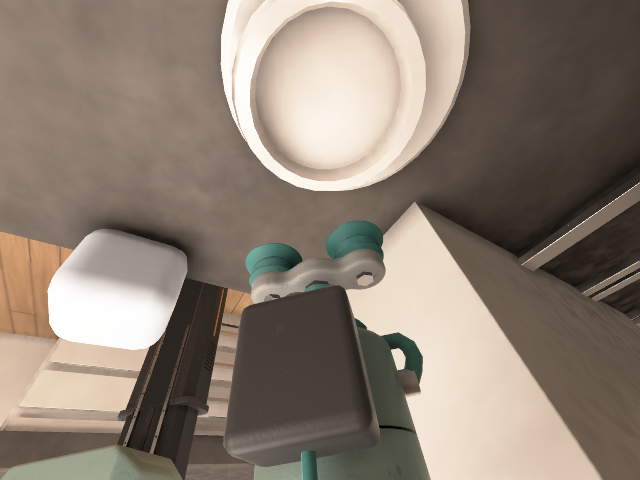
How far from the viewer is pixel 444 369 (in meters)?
0.275

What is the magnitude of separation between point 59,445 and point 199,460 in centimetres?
58.9

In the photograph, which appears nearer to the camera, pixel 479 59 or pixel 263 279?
pixel 263 279

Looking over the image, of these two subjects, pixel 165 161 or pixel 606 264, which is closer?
pixel 165 161

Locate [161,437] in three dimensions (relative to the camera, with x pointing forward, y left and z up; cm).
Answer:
(70.5, 41.7, -52.0)

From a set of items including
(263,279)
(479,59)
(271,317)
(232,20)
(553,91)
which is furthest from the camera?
(553,91)

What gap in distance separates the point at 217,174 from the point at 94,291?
7.42 inches

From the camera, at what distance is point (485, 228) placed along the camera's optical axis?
1.479ft

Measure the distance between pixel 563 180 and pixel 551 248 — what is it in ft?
0.389

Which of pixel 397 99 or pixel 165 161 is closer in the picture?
pixel 397 99

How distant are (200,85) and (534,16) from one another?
1.111 ft

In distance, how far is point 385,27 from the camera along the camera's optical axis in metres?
0.215

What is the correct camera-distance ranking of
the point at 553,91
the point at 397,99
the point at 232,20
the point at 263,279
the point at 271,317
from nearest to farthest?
1. the point at 271,317
2. the point at 263,279
3. the point at 232,20
4. the point at 397,99
5. the point at 553,91

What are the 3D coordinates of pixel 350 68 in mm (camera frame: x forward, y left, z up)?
(243, -28, 156)

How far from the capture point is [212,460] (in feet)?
4.464

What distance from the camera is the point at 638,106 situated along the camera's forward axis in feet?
1.106

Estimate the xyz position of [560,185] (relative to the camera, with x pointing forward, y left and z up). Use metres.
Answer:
(0.407, -0.366, 0.083)

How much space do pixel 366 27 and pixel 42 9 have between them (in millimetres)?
271

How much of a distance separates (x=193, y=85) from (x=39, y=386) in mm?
1755

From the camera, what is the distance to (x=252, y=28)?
199 mm

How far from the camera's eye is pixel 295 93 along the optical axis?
25.2 cm

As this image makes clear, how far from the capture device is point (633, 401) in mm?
289

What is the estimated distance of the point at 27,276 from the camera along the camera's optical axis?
1578mm
